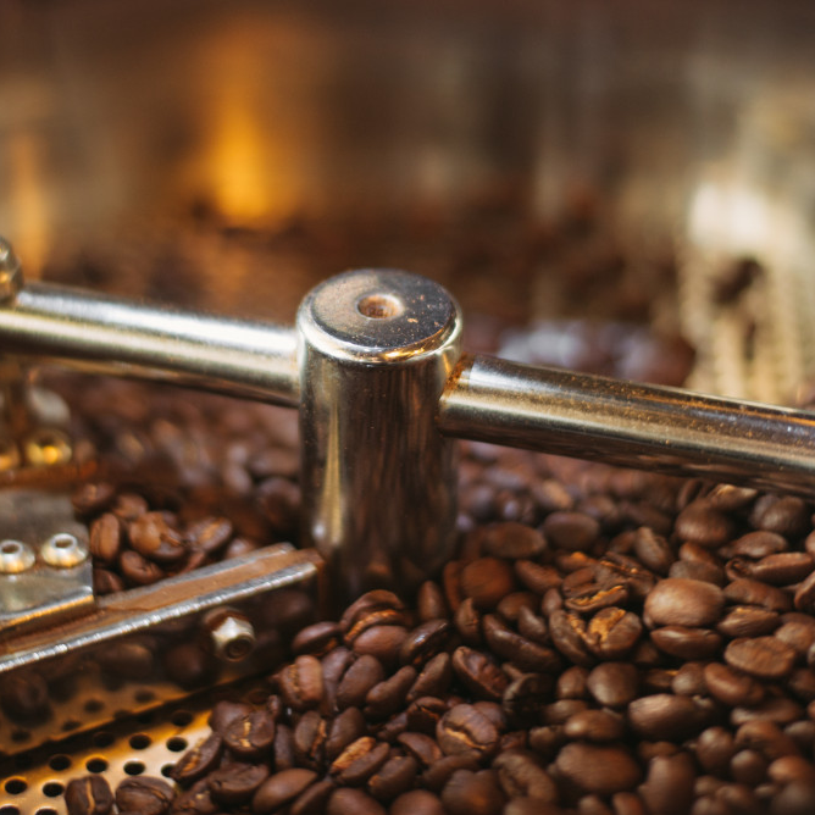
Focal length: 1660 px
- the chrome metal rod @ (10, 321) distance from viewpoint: 26.3 centimetres
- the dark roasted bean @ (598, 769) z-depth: 22.2 centimetres
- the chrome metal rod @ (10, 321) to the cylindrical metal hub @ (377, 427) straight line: 6.4 centimetres
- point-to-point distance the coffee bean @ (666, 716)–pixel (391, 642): 4.2 centimetres
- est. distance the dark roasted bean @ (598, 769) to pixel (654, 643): 2.3 centimetres
